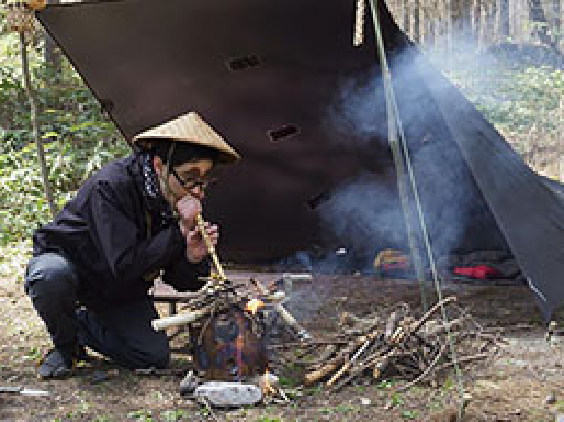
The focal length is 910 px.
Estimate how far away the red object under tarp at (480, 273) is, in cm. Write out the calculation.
Endpoints: (452, 272), (501, 272)
Physical span ≈ 26.9 cm
Span in the image = 501 - 452 = 49 px
Depth = focal length · physical span / span in the image = 910 · 26.9 / 49 = 499.6 cm
